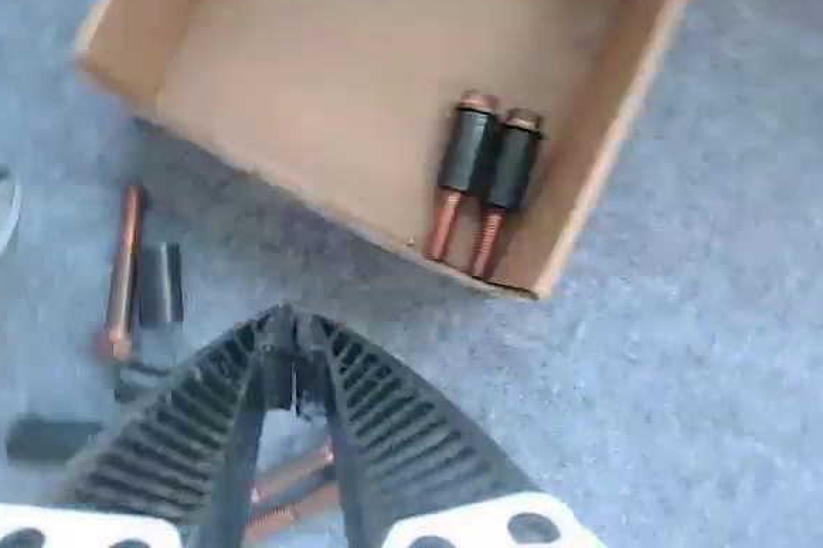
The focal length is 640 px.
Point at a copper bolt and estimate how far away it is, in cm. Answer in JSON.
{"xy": [112, 341], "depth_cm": 27.9}
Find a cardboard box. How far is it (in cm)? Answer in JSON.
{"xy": [299, 17], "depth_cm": 29.7}
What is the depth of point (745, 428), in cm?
27.2
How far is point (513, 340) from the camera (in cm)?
27.8
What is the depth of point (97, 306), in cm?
28.9
